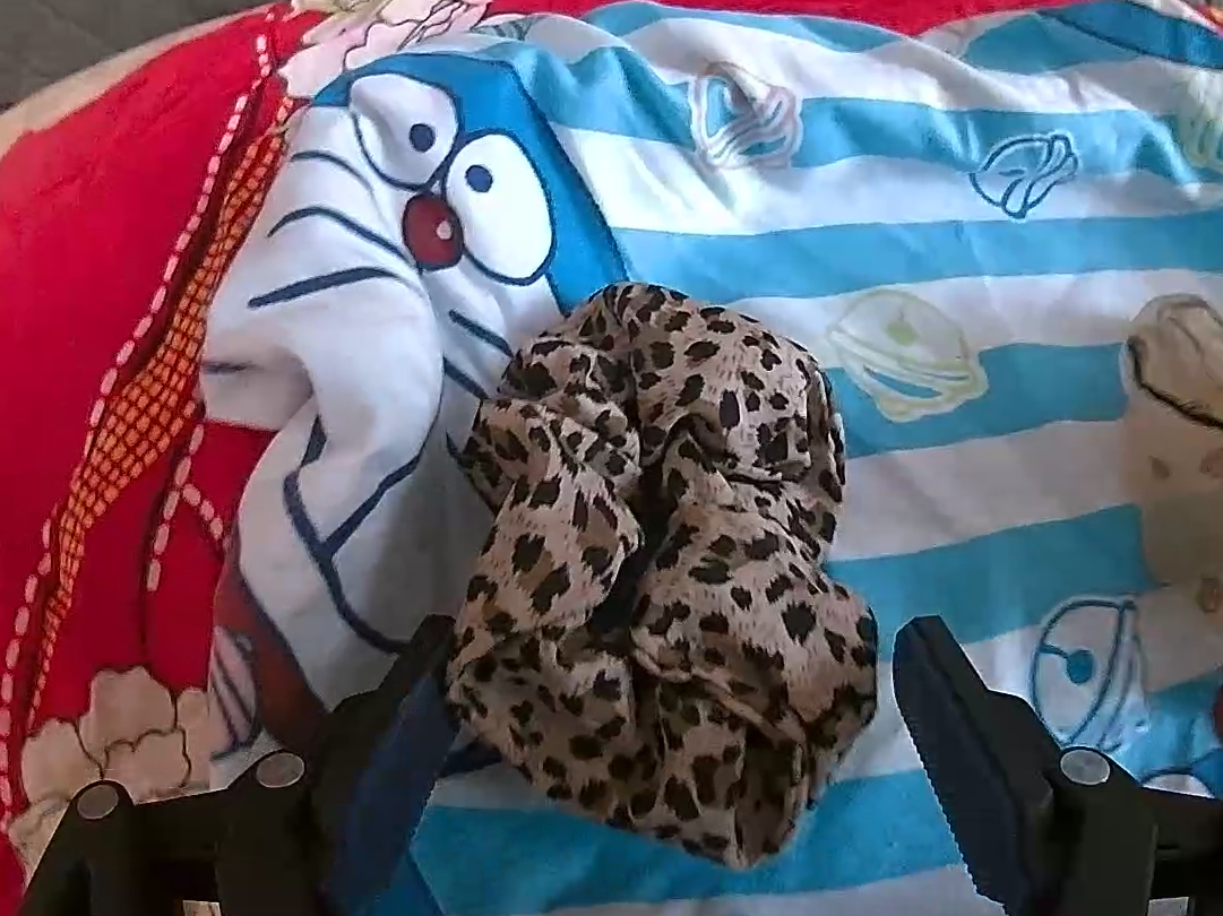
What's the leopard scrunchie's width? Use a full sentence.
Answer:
The span of the leopard scrunchie from edge to edge is 6.3 centimeters.
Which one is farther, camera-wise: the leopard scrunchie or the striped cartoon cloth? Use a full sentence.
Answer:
When the leopard scrunchie and the striped cartoon cloth are compared by camera distance, the farther is the striped cartoon cloth.
